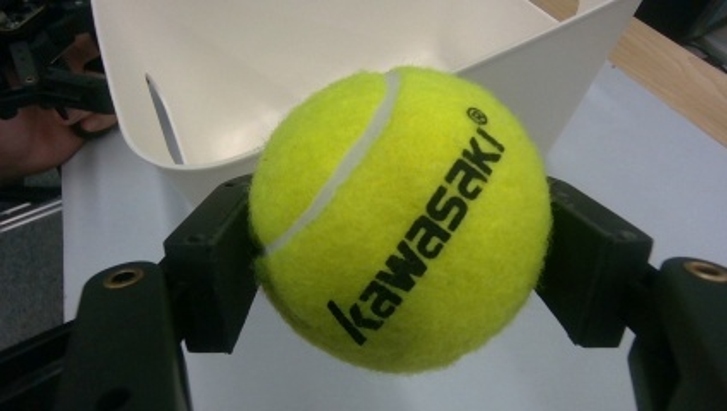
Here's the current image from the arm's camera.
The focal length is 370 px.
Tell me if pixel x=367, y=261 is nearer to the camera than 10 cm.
yes

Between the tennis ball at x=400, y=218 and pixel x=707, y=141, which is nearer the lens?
tennis ball at x=400, y=218

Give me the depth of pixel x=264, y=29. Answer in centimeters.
27.6

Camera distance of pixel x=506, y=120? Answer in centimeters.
7.6

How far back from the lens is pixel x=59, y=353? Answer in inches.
2.5

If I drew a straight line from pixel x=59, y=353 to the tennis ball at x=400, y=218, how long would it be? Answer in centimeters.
6.4

